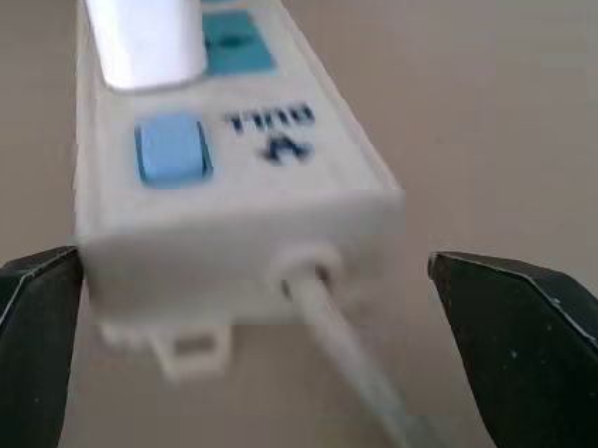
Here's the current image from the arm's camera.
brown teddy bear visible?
no

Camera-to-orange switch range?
not in view

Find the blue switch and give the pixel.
(167, 150)

